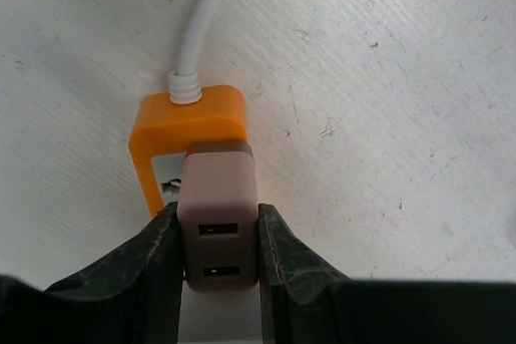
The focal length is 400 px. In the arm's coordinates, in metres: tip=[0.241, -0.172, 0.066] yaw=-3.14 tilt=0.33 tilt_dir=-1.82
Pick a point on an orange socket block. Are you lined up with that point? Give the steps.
Orange socket block: pixel (168, 127)
Where the gripper would land: (223, 213)
Gap right in the image ≈ -0.020 m
Gap up in the image ≈ 0.027 m
Image right, in the arm's axes = (cos(yaw), sin(yaw)) = (cos(-3.14), sin(-3.14)) = (-1.000, -0.002)
Image up, in the arm's axes = (-sin(yaw), cos(yaw)) = (0.002, -1.000)
Move = gap right × image right + gap up × image up = -0.020 × (-1.000, -0.002) + 0.027 × (0.002, -1.000) = (0.020, -0.027) m
Target = tip + move = (0.241, -0.172) + (0.020, -0.027) = (0.261, -0.199) m
Length of the move = √(0.020² + (-0.027)²) = 0.034 m
Lined up (within 0.02 m)? 0.034 ≥ 0.02, so no
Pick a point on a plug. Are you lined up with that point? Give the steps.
Plug: pixel (217, 210)
Where the gripper would land: (223, 213)
Gap right in the image ≈ -0.003 m
Gap up in the image ≈ 0.018 m
Image right, in the arm's axes = (cos(yaw), sin(yaw)) = (cos(-3.14), sin(-3.14)) = (-1.000, -0.002)
Image up, in the arm's axes = (-sin(yaw), cos(yaw)) = (0.002, -1.000)
Move = gap right × image right + gap up × image up = -0.003 × (-1.000, -0.002) + 0.018 × (0.002, -1.000) = (0.003, -0.018) m
Target = tip + move = (0.241, -0.172) + (0.003, -0.018) = (0.244, -0.190) m
Length of the move = √(0.003² + (-0.018)²) = 0.018 m
Lined up (within 0.02 m)? 0.018 < 0.02, so yes
